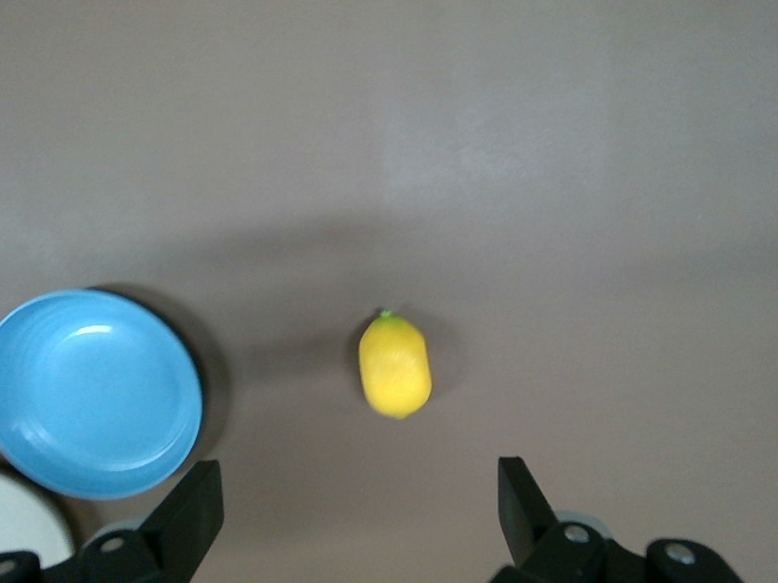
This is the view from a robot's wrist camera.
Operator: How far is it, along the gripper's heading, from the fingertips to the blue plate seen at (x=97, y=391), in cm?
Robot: Around 27.0 centimetres forward.
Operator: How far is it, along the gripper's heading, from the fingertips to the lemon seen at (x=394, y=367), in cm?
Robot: Around 21.4 centimetres forward.
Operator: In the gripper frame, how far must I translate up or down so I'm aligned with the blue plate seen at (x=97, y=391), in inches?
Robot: It's 2.5 inches down in the gripper's frame.
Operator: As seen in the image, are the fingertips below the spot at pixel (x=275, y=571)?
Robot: No.
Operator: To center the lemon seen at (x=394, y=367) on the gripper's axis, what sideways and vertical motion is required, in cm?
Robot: It's 1.5 centimetres right and 2.5 centimetres down in the gripper's frame.
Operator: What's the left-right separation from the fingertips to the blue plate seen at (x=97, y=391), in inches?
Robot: 10.3 inches left, roughly.
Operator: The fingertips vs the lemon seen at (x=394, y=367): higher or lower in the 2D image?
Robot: The fingertips are lower in the 2D image.
